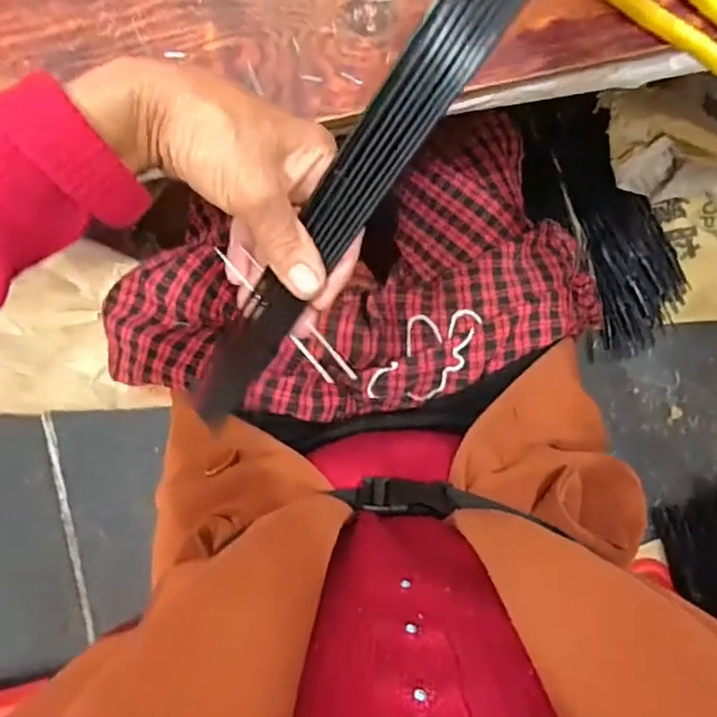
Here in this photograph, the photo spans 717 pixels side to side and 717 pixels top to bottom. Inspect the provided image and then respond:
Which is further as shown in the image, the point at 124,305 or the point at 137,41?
the point at 124,305

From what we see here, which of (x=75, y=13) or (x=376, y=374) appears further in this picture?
(x=376, y=374)

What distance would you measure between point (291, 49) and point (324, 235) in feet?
0.459

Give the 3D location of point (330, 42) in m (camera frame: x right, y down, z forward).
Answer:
(-0.017, -0.195, 0.356)

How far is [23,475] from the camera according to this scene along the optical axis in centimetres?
115.2

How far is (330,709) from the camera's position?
180 mm

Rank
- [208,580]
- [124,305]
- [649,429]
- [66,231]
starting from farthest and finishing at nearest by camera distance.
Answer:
[649,429] → [124,305] → [66,231] → [208,580]

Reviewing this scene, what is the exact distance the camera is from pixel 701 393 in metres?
1.106

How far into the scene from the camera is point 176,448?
0.532m

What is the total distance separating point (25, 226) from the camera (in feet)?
0.838

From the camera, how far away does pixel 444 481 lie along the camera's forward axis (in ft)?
1.264

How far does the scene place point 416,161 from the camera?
1.941 feet

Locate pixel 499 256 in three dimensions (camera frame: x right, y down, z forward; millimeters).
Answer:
(128, -93, 526)

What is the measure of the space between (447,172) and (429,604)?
43.6 cm

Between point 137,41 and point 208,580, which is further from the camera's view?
point 137,41

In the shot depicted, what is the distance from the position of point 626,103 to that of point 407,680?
3.354 feet

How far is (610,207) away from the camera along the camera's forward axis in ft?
3.430

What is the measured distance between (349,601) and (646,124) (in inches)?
38.44

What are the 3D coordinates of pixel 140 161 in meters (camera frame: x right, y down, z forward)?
(-0.100, -0.091, 0.273)

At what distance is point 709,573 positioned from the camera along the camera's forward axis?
1.042 metres

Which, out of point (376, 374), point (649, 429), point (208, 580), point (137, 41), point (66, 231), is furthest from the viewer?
point (649, 429)

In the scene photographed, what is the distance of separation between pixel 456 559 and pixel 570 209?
94.8 cm

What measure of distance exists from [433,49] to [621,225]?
915 millimetres
